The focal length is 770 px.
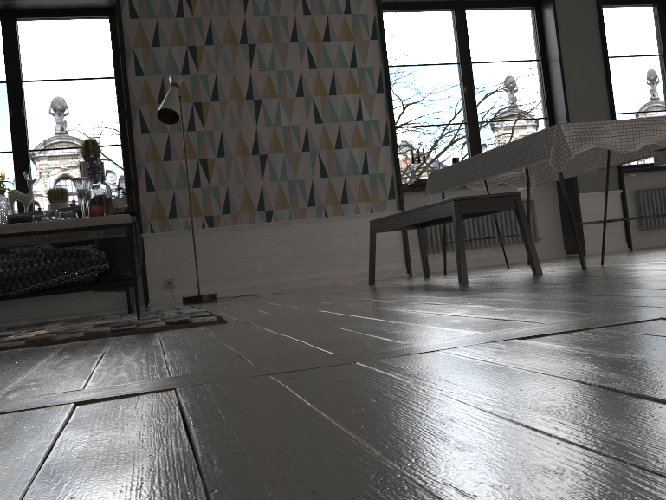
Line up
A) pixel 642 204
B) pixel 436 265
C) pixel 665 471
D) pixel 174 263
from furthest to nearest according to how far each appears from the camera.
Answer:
pixel 642 204
pixel 436 265
pixel 174 263
pixel 665 471

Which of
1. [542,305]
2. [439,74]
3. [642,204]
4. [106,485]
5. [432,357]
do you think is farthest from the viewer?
[439,74]

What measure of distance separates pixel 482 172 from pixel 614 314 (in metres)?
3.31

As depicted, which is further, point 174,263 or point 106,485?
point 174,263

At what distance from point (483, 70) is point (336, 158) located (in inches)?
1432

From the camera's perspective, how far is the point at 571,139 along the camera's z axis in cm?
403

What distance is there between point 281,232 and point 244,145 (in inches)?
32.3

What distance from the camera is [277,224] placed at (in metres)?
6.65

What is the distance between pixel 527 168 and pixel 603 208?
201 cm

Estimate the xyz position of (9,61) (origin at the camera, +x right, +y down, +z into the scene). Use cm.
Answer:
(-271, -158, 639)

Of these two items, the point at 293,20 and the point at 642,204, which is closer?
the point at 293,20

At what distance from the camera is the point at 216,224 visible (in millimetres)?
6546

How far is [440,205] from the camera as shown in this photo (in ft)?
13.7

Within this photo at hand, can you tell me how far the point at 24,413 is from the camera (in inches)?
47.2

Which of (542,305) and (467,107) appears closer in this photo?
(542,305)

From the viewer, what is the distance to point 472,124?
7377 millimetres

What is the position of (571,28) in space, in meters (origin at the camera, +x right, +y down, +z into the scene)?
(2.35, -2.18, 7.47)

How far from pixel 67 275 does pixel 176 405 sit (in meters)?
3.69

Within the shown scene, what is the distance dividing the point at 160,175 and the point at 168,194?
6.8 inches

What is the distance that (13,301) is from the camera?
21.0ft

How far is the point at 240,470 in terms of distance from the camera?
709 millimetres

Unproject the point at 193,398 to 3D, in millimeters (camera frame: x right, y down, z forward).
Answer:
(-210, 223, 1161)

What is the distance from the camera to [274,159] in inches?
263
